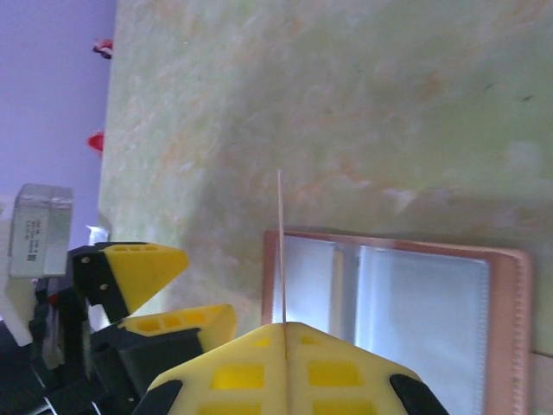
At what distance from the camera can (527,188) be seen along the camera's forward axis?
0.456 ft

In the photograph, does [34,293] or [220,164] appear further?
[220,164]

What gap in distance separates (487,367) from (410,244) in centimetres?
6.2

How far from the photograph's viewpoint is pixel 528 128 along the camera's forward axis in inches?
5.51

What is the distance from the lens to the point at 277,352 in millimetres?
74

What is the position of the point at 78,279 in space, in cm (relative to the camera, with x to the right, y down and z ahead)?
(-14.0, 5.0, 23.3)

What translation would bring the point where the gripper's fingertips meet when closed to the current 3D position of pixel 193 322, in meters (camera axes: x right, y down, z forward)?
(-0.046, 0.023, 0.081)

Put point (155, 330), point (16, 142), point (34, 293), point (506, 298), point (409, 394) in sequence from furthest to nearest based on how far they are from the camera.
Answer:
point (16, 142) > point (34, 293) > point (155, 330) > point (506, 298) > point (409, 394)

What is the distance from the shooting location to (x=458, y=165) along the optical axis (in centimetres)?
15.9

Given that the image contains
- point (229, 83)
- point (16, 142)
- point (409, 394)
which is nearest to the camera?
point (409, 394)

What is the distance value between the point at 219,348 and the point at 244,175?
21.1cm

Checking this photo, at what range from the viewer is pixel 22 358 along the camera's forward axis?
0.170m

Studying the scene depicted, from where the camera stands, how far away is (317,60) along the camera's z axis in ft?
0.748

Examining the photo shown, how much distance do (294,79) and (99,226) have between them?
18.05 inches

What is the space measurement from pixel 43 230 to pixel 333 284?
6.16 inches

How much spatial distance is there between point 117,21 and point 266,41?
0.420 metres

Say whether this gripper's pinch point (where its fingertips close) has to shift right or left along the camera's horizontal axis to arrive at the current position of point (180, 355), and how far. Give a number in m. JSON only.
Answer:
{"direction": "left", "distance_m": 0.049}

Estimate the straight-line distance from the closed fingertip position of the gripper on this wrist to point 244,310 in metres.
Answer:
0.185

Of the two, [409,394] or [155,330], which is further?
[155,330]

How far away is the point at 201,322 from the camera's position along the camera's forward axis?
0.175 metres

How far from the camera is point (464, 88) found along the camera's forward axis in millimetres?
159

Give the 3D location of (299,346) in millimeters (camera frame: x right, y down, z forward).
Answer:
(5, 32, 77)

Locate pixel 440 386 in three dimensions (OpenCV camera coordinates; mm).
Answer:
(75, 83, 154)

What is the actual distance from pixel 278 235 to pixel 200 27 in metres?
0.248

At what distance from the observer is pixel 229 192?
29.4 cm

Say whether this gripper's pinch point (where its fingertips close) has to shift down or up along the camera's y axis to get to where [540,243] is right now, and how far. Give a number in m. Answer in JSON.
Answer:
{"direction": "up", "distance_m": 0.022}
